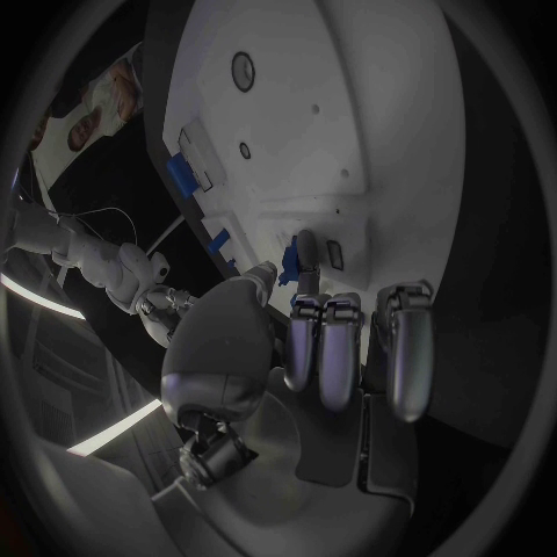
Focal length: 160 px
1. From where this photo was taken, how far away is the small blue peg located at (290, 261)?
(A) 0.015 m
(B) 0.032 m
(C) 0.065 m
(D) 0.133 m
D
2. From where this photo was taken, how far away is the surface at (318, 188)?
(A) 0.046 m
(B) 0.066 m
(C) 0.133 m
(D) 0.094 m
D
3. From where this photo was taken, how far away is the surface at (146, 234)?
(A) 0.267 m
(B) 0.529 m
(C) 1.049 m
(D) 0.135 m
C
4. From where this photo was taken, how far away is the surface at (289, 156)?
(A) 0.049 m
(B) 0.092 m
B
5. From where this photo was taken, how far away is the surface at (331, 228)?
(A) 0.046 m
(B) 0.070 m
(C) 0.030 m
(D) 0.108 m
D
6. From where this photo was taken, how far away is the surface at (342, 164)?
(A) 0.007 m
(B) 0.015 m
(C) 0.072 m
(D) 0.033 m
C
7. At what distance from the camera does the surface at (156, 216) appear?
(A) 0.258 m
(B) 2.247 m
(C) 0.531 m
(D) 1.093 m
D
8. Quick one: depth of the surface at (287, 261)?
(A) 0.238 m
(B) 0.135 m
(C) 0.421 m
B
